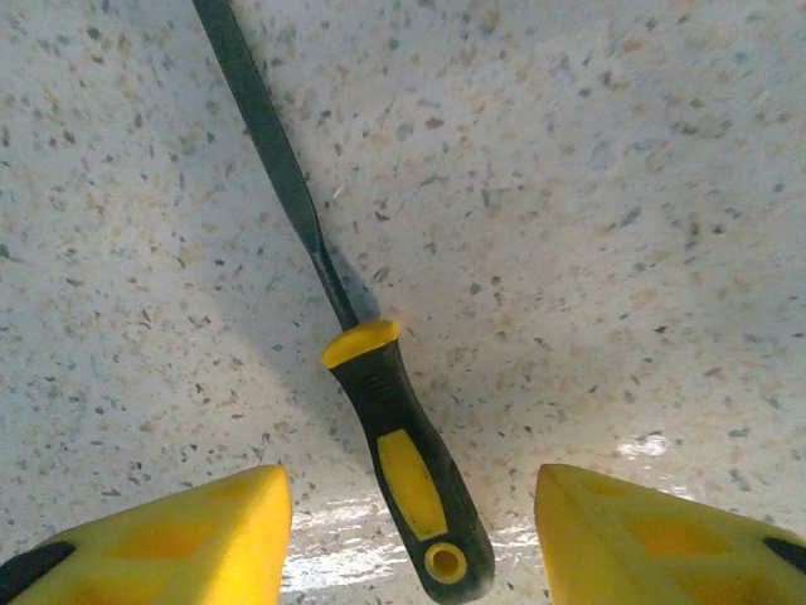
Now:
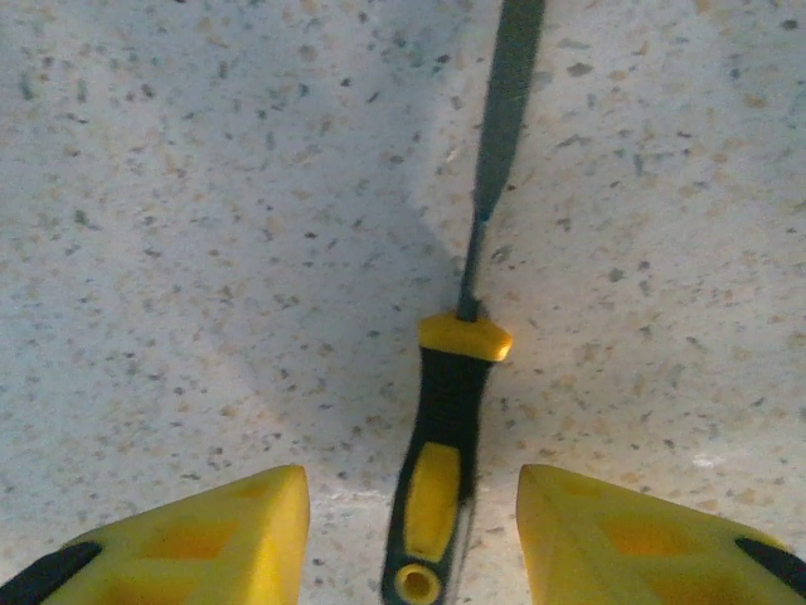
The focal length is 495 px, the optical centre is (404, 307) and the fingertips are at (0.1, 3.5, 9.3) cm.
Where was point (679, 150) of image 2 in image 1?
[515, 186]
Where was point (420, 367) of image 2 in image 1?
[320, 374]
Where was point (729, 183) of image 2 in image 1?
[554, 212]
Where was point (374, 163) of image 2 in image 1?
[272, 199]
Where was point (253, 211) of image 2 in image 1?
[168, 242]
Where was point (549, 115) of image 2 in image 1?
[413, 159]
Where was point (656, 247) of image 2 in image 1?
[504, 264]
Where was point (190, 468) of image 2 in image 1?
[111, 485]
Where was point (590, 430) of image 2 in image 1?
[464, 422]
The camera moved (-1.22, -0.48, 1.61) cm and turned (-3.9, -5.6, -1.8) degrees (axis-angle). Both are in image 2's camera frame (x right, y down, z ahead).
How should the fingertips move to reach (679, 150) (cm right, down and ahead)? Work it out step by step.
In image 1: (515, 186)
Lens distortion: small
With the camera's turn undone = (515, 186) rotated by (3.9, 5.6, 1.8) degrees = (574, 150)
Parallax in x = 574 − 679 = -105 px
Pixels from centre = 574 − 404 = 170 px
Depth = (focal length × move right − pixels from centre × move ahead) ÷ parallax = (495 × (-1.22) − 170 × 1.61) ÷ (-105) = (-603.9 − 273.7) ÷ (-105) = -877.6 ÷ (-105) = 8.4 cm
Right of the camera = (x − centre x) × depth ÷ focal length = (679 − 404) × 8.4 ÷ 495 = 4.7 cm
Down from the camera = (y − centre y) × depth ÷ focal length = (150 − 307) × 8.4 ÷ 495 = -2.7 cm
From the fingertips = (right, down, depth) − fingertips = (4.7, -2.7, 8.4) − (0.1, 3.5, 9.3) = (4.6, -6.2, -0.9) cm
If I closed now, would that point be between the fingertips? no
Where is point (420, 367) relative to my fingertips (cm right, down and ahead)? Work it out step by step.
In image 1: (320, 374)
Lens distortion: small
With the camera's turn undone = (320, 374) rotated by (3.9, 5.6, 1.8) degrees = (368, 337)
Parallax in x = 368 − 420 = -52 px
Pixels from centre = 368 − 404 = -36 px
Depth = (focal length × move right − pixels from centre × move ahead) ÷ parallax = (495 × (-1.22) − (-36) × 1.61) ÷ (-52) = (-603.9 − (-57.96)) ÷ (-52) = -545.94 ÷ (-52) = 10.5 cm
Right of the camera = (x − centre x) × depth ÷ focal length = (420 − 404) × 10.5 ÷ 495 = 0.3 cm
Down from the camera = (y − centre y) × depth ÷ focal length = (367 − 307) × 10.5 ÷ 495 = 1.3 cm
From the fingertips = (right, down, depth) − fingertips = (0.3, 1.3, 10.5) − (0.1, 3.5, 9.3) = (0.2, -2.2, 1.2) cm
If I closed now, would that point be between the fingertips? no
